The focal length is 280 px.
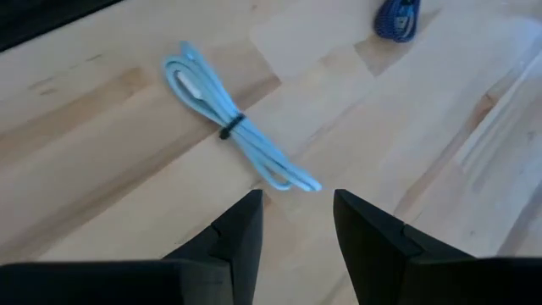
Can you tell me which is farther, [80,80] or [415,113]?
[415,113]

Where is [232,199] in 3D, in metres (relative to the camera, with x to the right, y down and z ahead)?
(-0.026, 0.028, 0.167)

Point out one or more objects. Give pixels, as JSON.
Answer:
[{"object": "light blue USB cable", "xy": [237, 131]}]

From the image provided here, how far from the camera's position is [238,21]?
0.186 m

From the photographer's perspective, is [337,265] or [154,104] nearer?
[154,104]

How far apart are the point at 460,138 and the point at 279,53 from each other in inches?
6.93

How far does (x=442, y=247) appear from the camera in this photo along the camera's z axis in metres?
0.062

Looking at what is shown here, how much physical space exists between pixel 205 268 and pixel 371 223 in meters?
0.048

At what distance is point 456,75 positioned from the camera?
9.91 inches

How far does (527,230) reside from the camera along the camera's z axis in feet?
0.824

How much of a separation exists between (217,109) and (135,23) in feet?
0.244

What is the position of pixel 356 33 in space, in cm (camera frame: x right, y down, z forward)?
(6.4, -9.6, 22.0)

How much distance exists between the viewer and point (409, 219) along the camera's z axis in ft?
0.685

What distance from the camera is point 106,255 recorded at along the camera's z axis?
14.2 cm

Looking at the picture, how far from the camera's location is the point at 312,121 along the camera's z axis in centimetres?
19.4

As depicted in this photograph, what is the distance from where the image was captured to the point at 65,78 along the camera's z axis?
0.148m

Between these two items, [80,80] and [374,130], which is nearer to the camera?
[80,80]

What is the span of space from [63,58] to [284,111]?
0.428 ft
